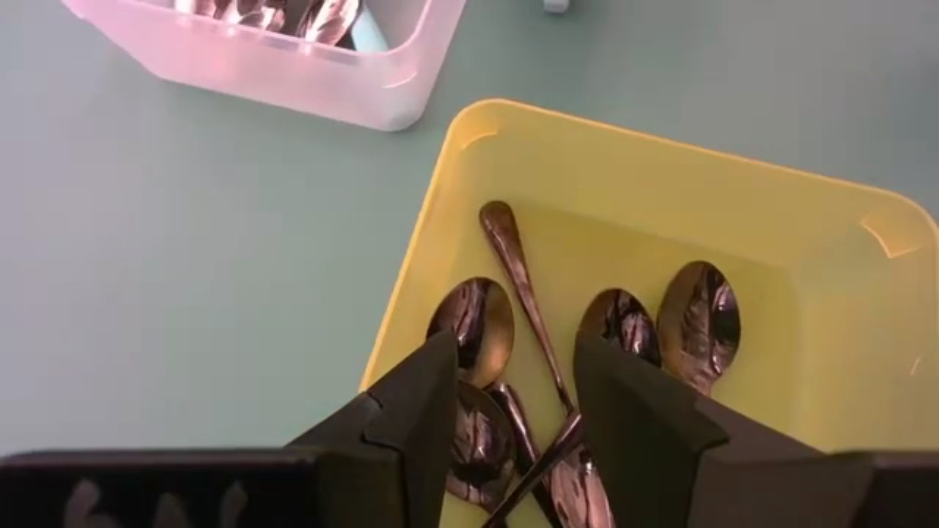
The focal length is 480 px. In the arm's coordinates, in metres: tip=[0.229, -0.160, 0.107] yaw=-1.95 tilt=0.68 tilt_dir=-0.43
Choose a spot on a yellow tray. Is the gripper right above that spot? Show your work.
Yellow tray: at (822, 264)
Where the gripper would land: (488, 388)
Gap right in the image ≈ 0.154 m
Gap up in the image ≈ 0.055 m
Image right, in the arm's axes = (cos(yaw), sin(yaw)) = (cos(-1.95), sin(-1.95)) = (-0.370, -0.929)
Image up, in the arm's axes = (-sin(yaw), cos(yaw)) = (0.929, -0.370)
Move = gap right * image right + gap up * image up = 0.154 * (-0.370, -0.929) + 0.055 * (0.929, -0.370) = (-0.006, -0.163) m
Target = tip + move = (0.229, -0.160) + (-0.006, -0.163) = (0.223, -0.323) m
Distance to move = sqrt((-0.006)^2 + (-0.163)^2) = 0.163 m
Lined up (within 0.02 m)? 0.163 >= 0.02, so no
